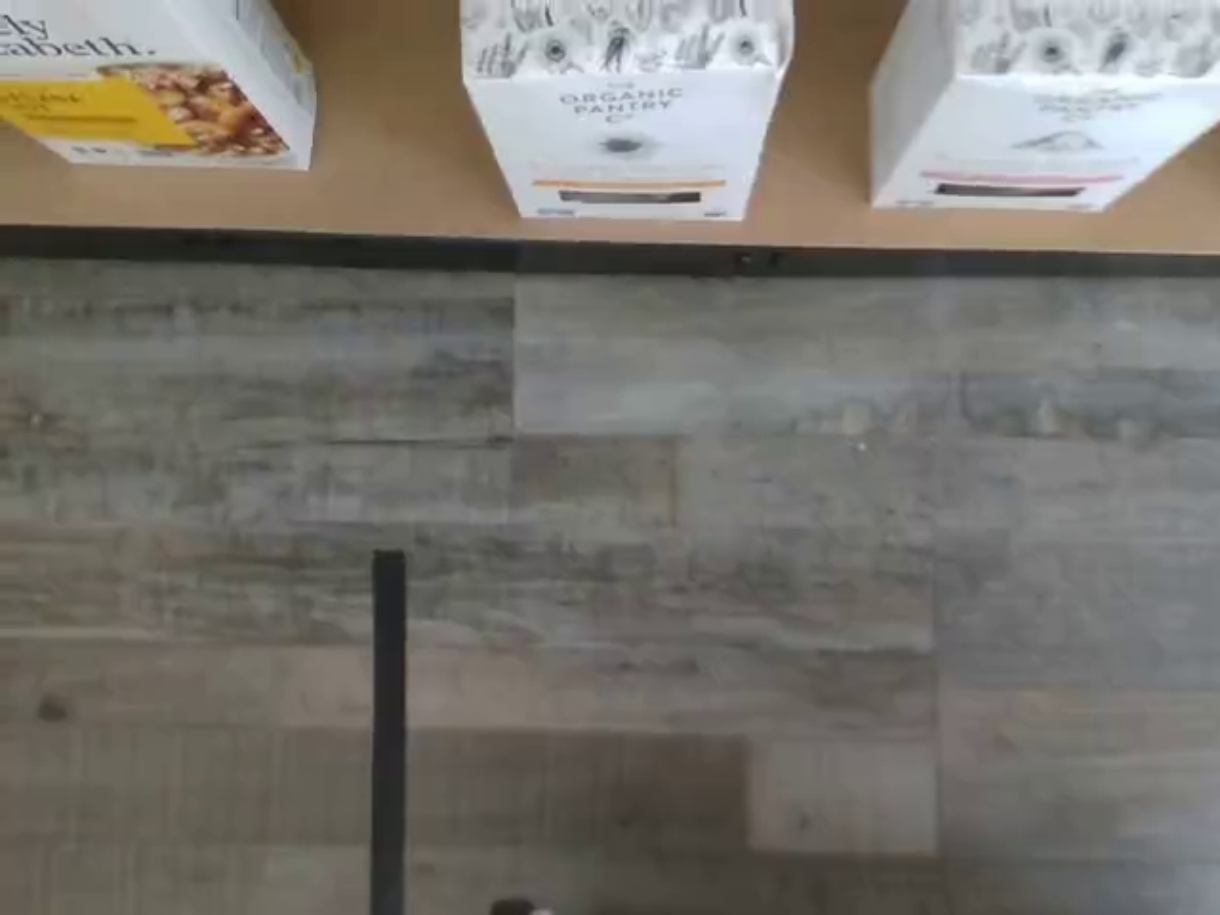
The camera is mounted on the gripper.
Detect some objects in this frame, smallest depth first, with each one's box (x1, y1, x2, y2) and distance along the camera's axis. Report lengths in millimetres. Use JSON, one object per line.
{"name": "white cereal box", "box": [871, 0, 1220, 212], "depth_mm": 455}
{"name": "white cereal box", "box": [461, 0, 793, 219], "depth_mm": 462}
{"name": "white cereal box", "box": [0, 0, 316, 170], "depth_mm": 506}

